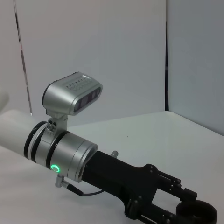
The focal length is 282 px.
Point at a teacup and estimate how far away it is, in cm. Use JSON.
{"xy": [198, 213], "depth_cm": 37.2}
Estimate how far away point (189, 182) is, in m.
0.49
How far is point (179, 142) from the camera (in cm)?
65.9
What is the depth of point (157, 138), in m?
0.69
